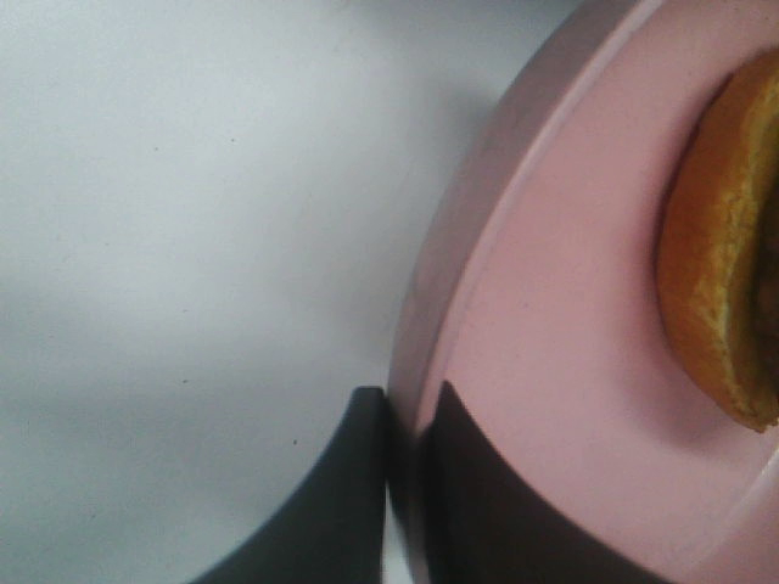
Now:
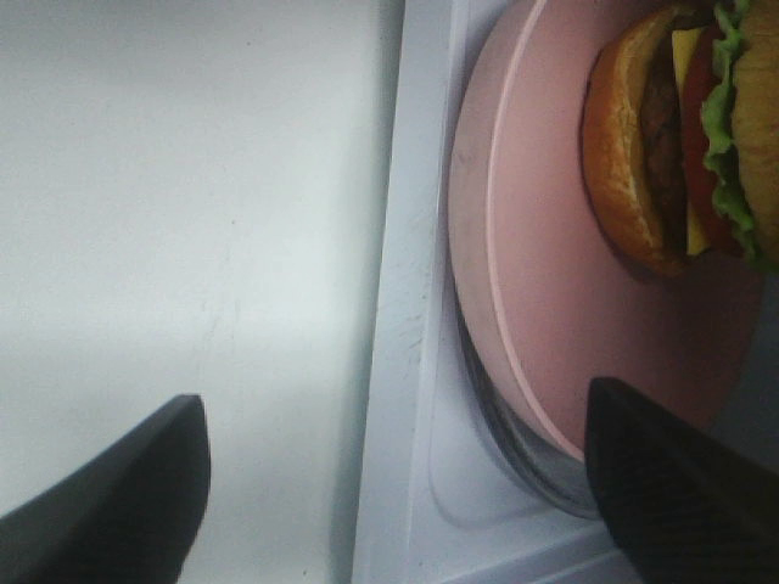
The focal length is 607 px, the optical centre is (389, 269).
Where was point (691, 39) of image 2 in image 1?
out of view
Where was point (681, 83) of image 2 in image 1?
out of view
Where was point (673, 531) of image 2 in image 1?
on the gripper
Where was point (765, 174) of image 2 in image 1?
out of view
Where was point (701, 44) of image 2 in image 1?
out of view
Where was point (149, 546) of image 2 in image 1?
on the gripper
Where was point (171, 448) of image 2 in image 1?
on the gripper
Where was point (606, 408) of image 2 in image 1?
on the gripper
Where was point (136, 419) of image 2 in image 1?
on the gripper
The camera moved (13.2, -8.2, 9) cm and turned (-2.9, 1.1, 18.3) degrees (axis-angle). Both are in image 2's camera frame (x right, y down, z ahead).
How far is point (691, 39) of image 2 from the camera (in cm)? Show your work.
Same point in image 1: out of view, so can't triangulate
Depth by eye ≈ 22.1 cm
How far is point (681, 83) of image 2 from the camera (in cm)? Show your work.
Same point in image 1: out of view, so can't triangulate
Depth by eye ≈ 22.1 cm
